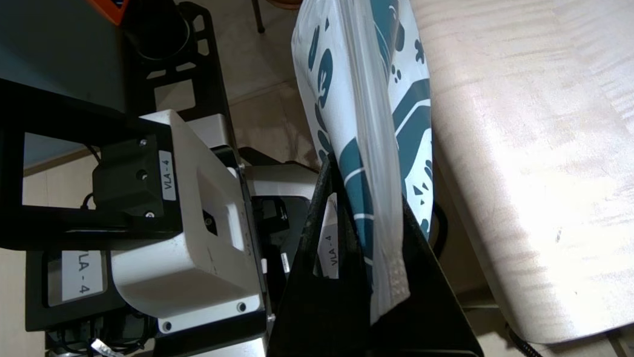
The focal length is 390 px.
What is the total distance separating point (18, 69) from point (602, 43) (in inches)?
45.70

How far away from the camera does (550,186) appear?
31.0 centimetres

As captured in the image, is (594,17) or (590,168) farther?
(594,17)

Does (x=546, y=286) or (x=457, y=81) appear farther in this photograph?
(x=457, y=81)

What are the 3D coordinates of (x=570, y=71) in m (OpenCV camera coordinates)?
(0.224, -0.095, 0.335)

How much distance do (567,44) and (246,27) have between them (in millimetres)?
1262

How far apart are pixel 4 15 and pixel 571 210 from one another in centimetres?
106.4

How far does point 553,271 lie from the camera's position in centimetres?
29.1

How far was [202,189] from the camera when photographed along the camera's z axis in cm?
41.7

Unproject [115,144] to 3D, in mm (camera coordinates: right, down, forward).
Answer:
(-155, -26, 300)

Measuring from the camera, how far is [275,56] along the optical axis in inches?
53.62

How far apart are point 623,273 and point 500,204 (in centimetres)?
9.6

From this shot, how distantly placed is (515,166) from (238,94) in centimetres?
114.6

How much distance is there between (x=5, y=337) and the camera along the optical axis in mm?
1165

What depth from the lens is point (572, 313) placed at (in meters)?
0.28

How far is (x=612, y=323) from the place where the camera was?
0.27 metres

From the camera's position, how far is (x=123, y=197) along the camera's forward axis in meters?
0.28

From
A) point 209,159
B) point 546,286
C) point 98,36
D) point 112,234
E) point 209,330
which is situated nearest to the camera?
point 112,234

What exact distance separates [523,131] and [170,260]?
30.3 centimetres

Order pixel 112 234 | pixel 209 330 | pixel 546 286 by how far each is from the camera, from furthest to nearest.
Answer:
1. pixel 209 330
2. pixel 546 286
3. pixel 112 234

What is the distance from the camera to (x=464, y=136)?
13.43 inches

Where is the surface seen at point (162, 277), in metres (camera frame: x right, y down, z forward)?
(-0.118, 0.076, 0.299)

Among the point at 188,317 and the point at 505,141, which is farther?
the point at 188,317
